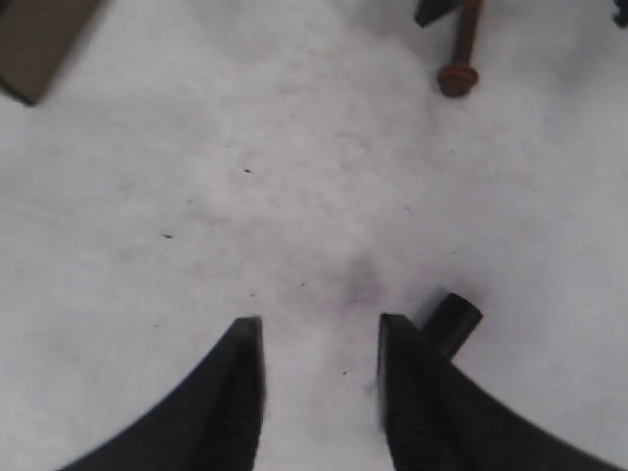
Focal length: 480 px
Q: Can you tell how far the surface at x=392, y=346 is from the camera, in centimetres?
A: 9.8 cm
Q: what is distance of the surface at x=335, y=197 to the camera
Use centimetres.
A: 23.6 cm
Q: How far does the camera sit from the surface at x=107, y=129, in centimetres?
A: 24.1 cm
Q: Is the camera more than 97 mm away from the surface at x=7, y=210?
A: yes
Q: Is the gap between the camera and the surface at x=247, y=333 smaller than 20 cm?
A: yes
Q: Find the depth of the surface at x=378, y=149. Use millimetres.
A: 241 mm
